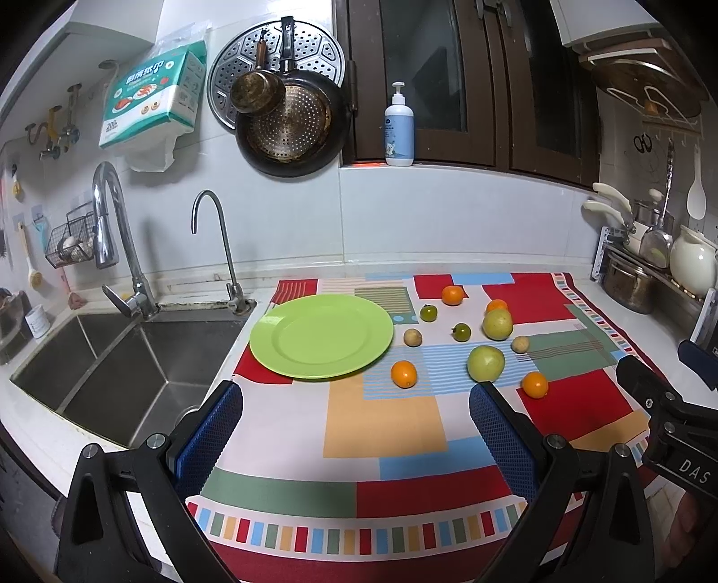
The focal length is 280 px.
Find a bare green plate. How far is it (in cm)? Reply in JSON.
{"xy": [321, 335], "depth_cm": 42.7}
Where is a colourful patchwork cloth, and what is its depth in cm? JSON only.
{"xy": [386, 425], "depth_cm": 28.0}
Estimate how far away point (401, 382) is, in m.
0.320
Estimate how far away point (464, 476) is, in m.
0.214
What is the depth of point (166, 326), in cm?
52.7
